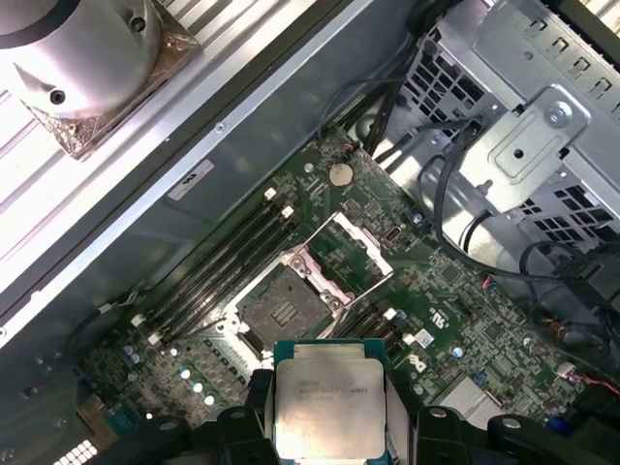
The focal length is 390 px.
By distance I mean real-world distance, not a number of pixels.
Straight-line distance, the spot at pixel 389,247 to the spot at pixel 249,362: 150 mm.
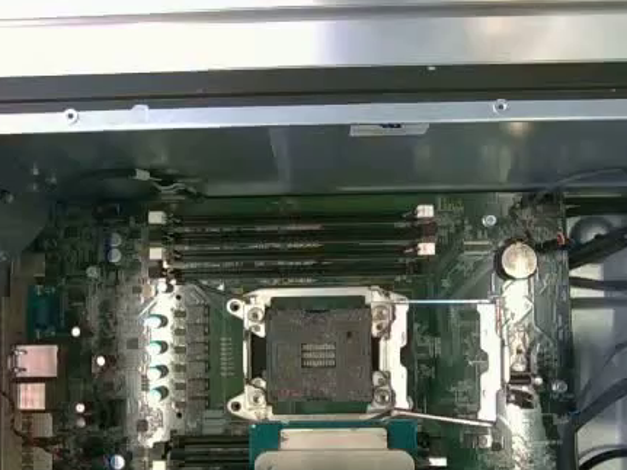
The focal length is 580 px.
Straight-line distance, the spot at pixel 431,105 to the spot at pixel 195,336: 197 mm.
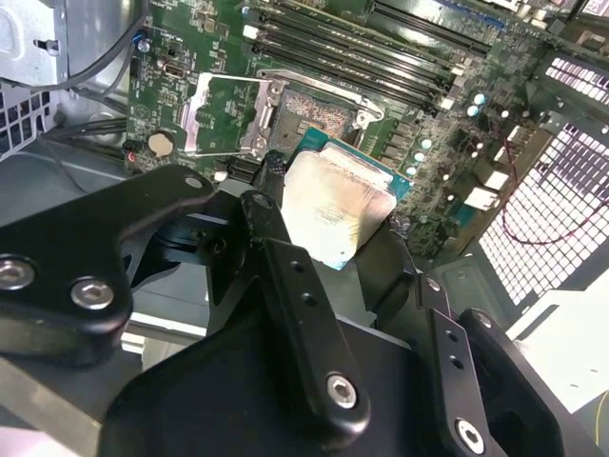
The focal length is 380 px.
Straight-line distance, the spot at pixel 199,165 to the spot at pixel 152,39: 102 mm.
